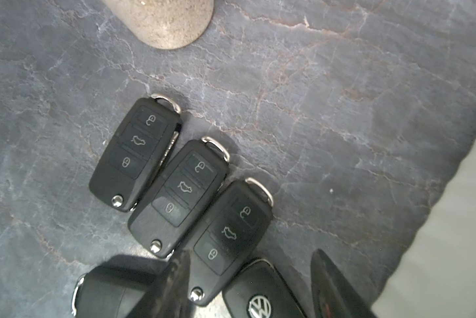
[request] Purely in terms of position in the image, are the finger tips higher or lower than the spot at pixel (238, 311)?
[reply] In the image, the finger tips appear higher than the spot at pixel (238, 311).
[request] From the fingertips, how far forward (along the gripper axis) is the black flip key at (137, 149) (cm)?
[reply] That'd be 4.9cm.
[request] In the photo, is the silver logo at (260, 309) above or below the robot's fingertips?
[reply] In the photo, the silver logo at (260, 309) is below the robot's fingertips.
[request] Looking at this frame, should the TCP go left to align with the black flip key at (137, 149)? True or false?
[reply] true
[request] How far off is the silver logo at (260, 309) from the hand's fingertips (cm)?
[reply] approx 4.3cm
